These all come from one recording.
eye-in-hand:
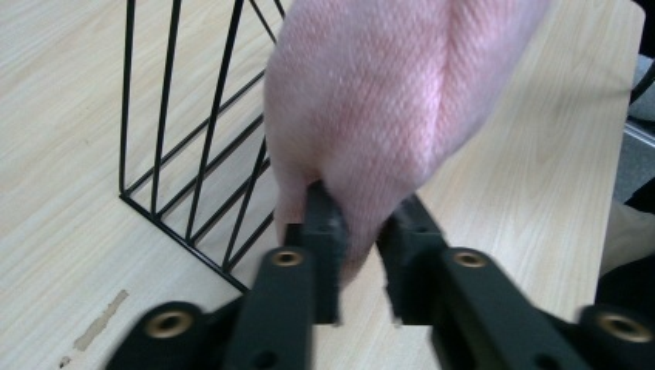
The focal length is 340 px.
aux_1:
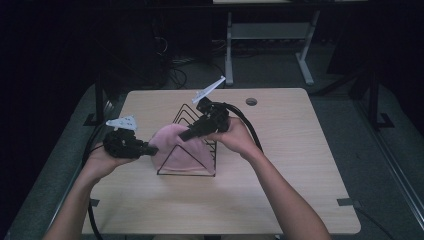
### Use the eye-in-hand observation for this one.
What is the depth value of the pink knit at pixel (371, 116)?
Roughly 81 mm

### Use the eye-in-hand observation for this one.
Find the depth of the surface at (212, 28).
Roughly 337 mm

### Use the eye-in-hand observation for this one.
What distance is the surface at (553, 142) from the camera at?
Roughly 324 mm

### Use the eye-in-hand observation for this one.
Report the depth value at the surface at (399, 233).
Roughly 83 mm

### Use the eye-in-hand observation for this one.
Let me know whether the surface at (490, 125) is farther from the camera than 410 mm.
No

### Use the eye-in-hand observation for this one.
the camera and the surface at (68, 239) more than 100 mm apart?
Yes

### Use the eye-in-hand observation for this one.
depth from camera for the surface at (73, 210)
Roughly 236 mm

